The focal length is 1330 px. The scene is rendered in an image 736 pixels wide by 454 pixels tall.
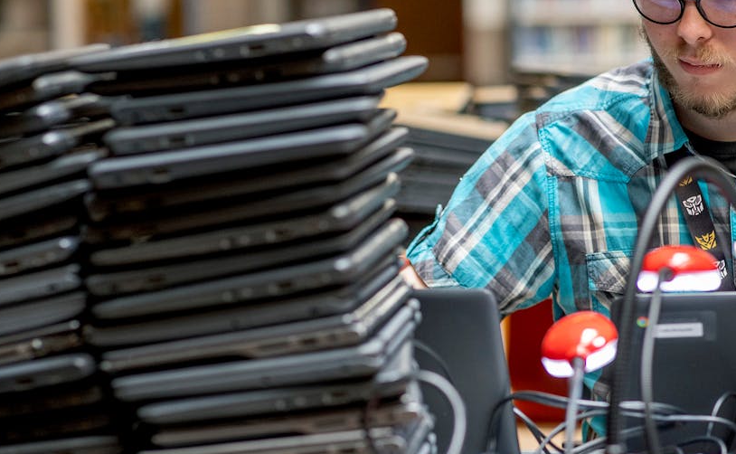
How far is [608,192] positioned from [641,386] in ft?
1.96

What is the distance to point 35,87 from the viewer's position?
106 centimetres

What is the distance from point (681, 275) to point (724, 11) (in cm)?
55

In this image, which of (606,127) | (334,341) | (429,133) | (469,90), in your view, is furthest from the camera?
(469,90)

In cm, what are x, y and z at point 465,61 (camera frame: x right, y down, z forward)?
(71, -122, 976)

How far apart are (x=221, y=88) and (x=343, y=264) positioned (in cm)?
17

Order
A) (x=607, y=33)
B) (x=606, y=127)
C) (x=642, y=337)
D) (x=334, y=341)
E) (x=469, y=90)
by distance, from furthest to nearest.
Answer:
1. (x=607, y=33)
2. (x=469, y=90)
3. (x=606, y=127)
4. (x=642, y=337)
5. (x=334, y=341)

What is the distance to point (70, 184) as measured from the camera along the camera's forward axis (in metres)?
1.07

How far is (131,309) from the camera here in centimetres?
107

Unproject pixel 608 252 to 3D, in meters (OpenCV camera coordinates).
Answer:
(0.33, 0.03, 1.81)

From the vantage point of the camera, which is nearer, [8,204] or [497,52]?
[8,204]

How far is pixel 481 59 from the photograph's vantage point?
27.8 feet

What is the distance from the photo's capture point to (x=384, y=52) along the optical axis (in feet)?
3.82

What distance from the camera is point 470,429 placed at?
4.54ft

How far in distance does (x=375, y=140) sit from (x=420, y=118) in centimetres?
164

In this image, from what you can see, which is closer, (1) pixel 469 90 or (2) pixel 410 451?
(2) pixel 410 451

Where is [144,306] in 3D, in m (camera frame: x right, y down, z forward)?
(-0.18, 0.06, 1.06)

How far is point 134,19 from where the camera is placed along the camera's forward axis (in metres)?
8.79

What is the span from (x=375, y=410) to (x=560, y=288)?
86 centimetres

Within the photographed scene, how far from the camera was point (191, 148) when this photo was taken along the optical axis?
1062 millimetres

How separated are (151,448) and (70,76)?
32 centimetres

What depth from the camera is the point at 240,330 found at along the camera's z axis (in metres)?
1.07

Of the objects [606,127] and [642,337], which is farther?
[606,127]
